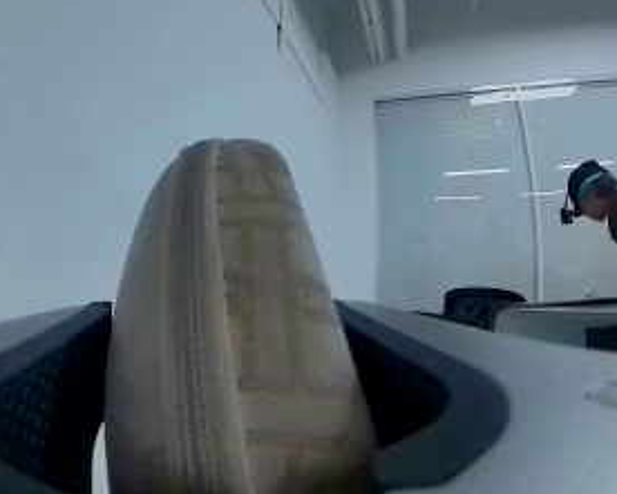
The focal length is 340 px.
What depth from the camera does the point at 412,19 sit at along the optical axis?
2.39m

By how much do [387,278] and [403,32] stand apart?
1695 millimetres

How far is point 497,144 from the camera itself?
226.9cm

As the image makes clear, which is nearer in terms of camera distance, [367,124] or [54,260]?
[54,260]

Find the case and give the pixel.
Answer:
(240,412)

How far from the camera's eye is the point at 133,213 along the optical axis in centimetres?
59.0

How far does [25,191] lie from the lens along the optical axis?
0.37m

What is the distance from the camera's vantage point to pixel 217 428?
70 mm

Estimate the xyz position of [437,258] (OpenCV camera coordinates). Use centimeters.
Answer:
(85.2, 9.3, 234.3)

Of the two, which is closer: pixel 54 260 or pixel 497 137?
pixel 54 260

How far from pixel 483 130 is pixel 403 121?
1.879 ft

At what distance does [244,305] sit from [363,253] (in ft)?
7.71

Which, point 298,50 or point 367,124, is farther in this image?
point 367,124

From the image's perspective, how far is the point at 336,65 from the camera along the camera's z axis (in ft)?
8.22

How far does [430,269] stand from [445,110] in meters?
1.11

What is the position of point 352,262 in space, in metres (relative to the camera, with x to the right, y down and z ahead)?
(0.295, 0.108, 2.407)

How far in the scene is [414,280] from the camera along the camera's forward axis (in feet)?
7.76

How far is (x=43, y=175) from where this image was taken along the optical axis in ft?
1.28
